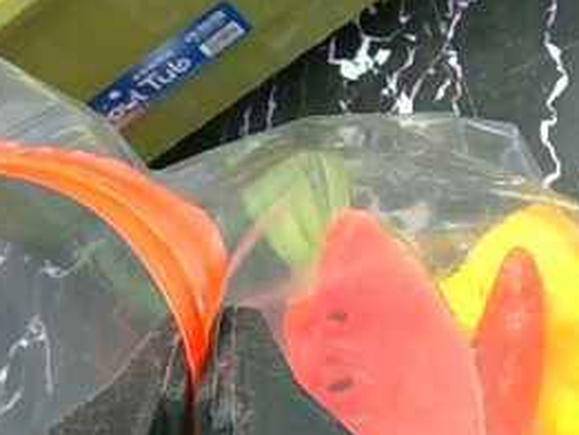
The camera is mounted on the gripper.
Under 100 centimetres from the camera, the surface at <480, 112>?
Yes
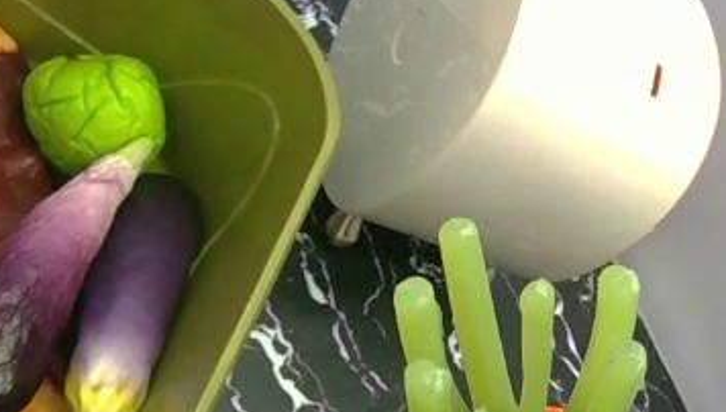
Under 30 centimetres from the camera, the surface at <563, 274>?
No
